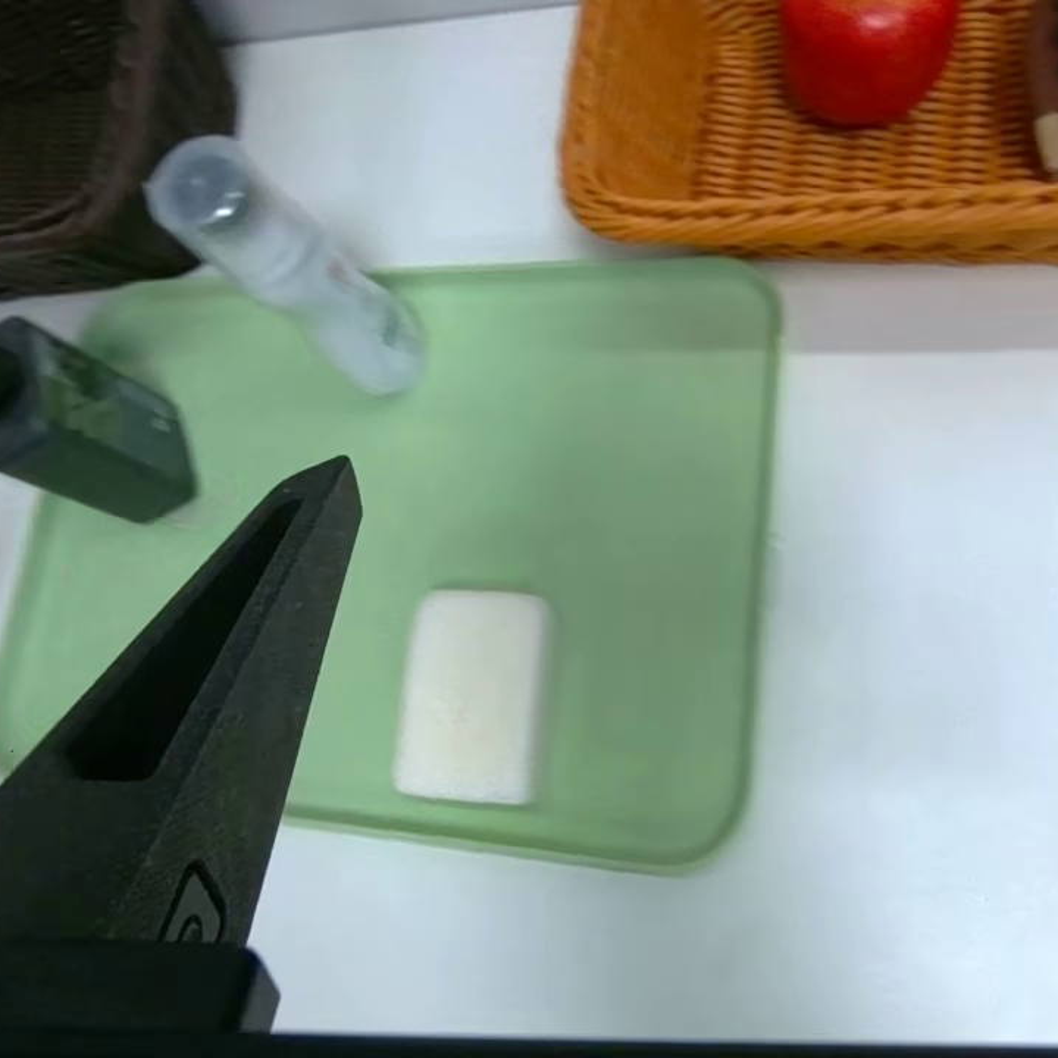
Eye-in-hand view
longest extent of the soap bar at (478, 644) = 3.4 inches
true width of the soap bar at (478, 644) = 2.4 inches
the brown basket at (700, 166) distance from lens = 17.9 inches
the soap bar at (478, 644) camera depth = 15.6 inches
